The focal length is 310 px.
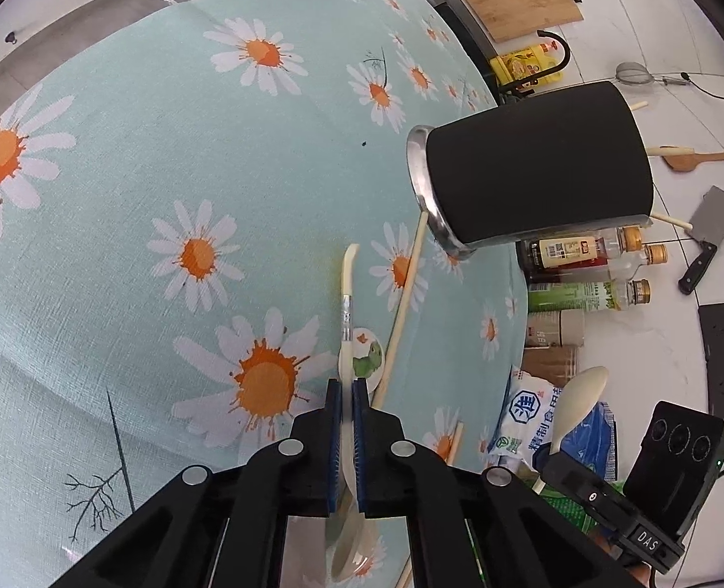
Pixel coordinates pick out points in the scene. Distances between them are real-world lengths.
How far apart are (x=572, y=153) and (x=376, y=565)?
0.280 m

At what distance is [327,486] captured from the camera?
0.214ft

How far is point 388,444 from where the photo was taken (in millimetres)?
82

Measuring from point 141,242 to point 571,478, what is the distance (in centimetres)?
22.3

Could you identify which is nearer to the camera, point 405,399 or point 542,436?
point 405,399

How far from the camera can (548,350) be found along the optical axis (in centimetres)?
34.7

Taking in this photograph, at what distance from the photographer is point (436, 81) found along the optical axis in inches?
11.44

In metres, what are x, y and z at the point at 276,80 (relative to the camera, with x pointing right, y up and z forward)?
(-0.042, 0.110, 0.125)

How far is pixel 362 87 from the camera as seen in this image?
17.8 centimetres

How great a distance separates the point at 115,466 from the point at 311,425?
0.223 feet

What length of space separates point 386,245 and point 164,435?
143 mm

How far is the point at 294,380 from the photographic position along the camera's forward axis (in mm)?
118

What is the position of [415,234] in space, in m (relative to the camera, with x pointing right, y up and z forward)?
(0.035, 0.039, 0.198)

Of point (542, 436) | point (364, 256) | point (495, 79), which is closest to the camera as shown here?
point (364, 256)

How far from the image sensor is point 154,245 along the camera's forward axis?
0.082 metres

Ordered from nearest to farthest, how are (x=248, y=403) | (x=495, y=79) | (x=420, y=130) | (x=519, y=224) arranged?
(x=248, y=403) < (x=519, y=224) < (x=420, y=130) < (x=495, y=79)

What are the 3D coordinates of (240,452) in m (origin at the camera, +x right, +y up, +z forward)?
(-0.044, -0.057, 0.095)

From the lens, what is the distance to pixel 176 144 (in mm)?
89

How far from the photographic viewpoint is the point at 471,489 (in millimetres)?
67

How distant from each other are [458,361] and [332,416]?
0.518 ft

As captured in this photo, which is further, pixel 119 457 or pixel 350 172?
pixel 350 172

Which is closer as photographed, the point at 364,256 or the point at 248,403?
the point at 248,403

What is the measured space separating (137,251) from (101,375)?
0.040 metres
